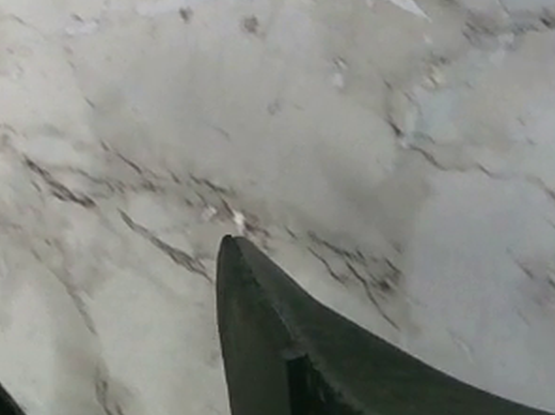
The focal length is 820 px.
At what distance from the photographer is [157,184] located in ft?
0.825

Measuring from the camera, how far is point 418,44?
0.746 ft

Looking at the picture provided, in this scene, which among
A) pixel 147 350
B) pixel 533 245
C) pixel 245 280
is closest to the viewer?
pixel 245 280

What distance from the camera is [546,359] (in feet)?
0.722

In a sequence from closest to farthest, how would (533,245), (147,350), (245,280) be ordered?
(245,280) < (533,245) < (147,350)

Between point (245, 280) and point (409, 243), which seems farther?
point (409, 243)

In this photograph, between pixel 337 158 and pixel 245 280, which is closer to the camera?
pixel 245 280

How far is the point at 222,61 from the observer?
0.244 metres

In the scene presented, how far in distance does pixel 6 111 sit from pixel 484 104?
15.2 cm

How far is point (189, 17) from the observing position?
24.7 centimetres

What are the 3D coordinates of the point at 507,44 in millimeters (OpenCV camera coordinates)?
(57, -42, 221)

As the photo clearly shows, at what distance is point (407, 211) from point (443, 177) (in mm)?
13

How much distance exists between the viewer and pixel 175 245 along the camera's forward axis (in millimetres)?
250

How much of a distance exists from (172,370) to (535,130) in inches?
4.83

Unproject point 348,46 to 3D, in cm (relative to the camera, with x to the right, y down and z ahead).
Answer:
(1.9, -4.5, 23.3)

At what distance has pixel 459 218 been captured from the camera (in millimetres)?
225

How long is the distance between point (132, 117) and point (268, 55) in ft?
0.157

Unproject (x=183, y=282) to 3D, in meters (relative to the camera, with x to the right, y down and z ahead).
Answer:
(-0.029, 0.023, 0.250)

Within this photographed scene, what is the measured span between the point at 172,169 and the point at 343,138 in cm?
5.3

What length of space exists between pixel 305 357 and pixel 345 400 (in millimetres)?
15

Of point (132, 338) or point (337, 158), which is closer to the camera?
point (337, 158)

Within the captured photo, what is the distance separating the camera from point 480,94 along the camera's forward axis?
223 millimetres

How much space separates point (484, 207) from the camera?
22.3 centimetres
